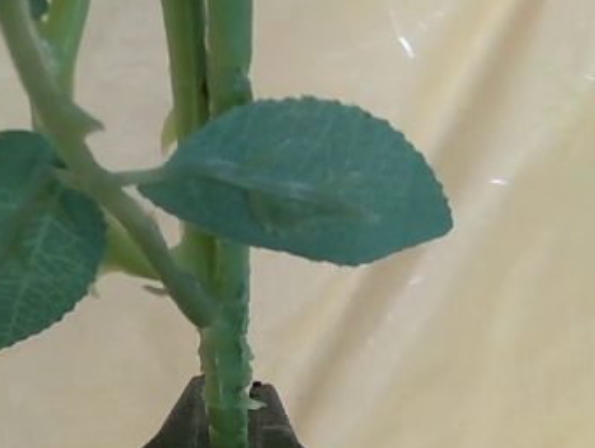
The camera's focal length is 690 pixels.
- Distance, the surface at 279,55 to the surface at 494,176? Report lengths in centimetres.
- It's about 9.1cm.
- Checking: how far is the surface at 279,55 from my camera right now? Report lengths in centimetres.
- I'd say 22.2cm.
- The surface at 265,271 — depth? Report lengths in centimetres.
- That's 23.6cm.
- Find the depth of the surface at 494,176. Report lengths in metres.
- It's 0.256m away.
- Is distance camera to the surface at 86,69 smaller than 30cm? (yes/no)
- yes
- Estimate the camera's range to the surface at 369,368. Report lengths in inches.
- Roughly 10.1in.
